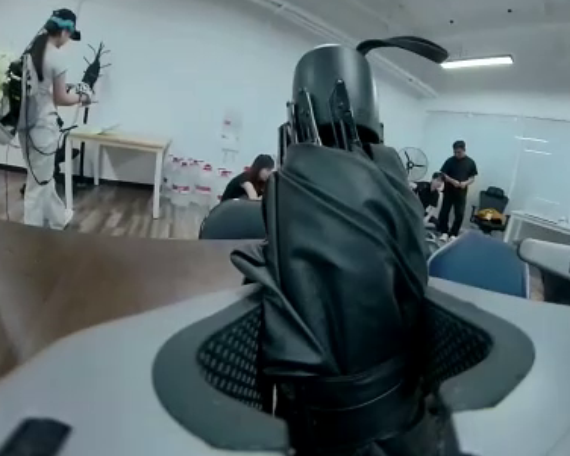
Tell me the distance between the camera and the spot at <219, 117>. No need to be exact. 2.7 m
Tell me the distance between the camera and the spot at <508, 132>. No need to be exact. 2.4 m
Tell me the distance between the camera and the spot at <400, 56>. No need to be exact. 3.0 m
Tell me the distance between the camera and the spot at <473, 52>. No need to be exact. 2.3 m
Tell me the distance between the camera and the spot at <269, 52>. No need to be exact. 2.5 m
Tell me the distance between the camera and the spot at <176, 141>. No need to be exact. 2.7 m
